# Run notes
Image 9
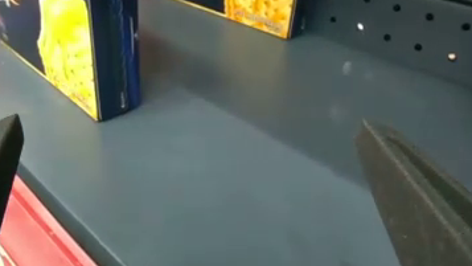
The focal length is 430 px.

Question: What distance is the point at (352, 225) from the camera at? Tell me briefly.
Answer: It's 240 millimeters away.

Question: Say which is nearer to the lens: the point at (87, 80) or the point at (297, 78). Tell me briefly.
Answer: The point at (87, 80), it seems.

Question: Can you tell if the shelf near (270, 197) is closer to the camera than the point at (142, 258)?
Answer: No

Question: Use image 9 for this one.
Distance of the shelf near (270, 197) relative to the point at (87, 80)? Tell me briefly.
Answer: It comes to 131 millimeters.

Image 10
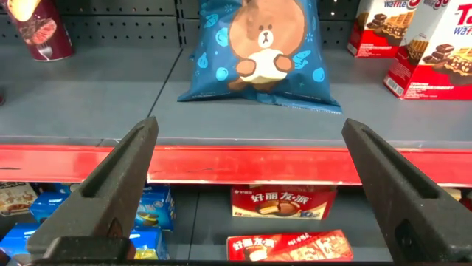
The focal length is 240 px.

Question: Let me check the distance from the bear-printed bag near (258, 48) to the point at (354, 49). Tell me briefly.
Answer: Somewhere around 281 millimeters.

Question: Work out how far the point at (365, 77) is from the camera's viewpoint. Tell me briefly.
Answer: It's 388 millimeters away.

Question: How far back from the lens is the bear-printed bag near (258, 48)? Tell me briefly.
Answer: It's 269 millimeters away.

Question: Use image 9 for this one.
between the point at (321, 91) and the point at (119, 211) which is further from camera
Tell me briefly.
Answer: The point at (321, 91) is more distant.

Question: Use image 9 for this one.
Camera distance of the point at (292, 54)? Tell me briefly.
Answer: 381 millimeters, roughly.

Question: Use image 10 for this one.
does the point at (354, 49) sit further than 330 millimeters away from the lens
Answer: Yes

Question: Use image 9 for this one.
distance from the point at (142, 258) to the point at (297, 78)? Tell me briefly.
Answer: They're about 202 millimeters apart.

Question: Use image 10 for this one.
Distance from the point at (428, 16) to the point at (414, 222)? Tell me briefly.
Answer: Close to 317 millimeters.

